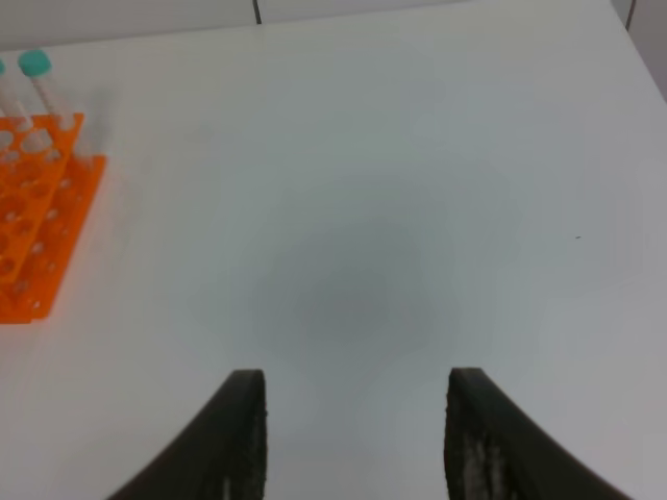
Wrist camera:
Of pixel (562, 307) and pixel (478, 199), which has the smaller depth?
pixel (562, 307)
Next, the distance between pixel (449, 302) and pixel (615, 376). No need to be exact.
about 11 centimeters
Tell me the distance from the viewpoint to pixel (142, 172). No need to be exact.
about 56 centimeters
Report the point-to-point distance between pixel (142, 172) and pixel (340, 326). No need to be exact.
about 24 centimeters
